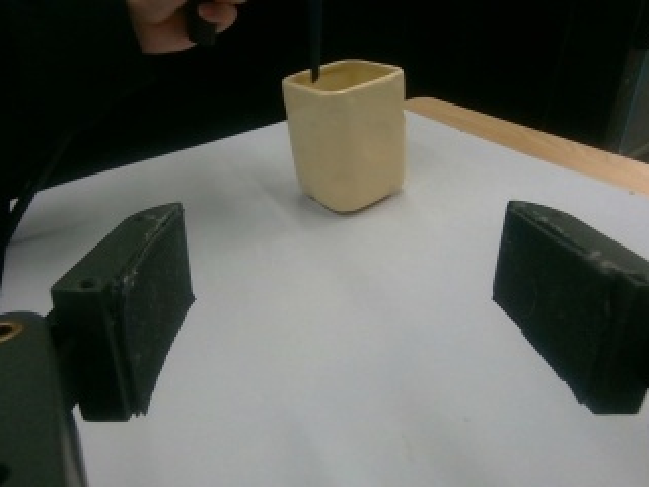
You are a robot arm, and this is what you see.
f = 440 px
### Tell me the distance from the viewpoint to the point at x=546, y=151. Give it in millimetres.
498 mm

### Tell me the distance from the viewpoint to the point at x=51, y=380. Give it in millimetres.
59 mm

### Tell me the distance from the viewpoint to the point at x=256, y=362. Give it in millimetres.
266 mm

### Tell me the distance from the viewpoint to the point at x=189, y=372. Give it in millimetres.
266 mm

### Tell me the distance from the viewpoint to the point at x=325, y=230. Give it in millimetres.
380 mm

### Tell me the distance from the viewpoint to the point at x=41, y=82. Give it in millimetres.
345 mm

